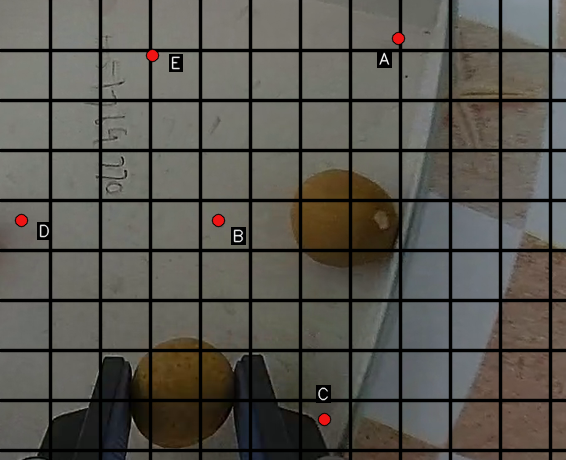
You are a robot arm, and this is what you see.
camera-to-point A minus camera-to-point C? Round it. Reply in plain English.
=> Roughly 0.02 m.
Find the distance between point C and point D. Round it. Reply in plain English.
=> It's about 0.11 m.
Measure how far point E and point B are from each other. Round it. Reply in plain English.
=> Estimated: 0.06 m.
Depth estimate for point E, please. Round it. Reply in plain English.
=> Point E sits about 0.16 m away.
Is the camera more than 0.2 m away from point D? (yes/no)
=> no
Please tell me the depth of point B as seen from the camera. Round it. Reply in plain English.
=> Looks like 0.15 m.
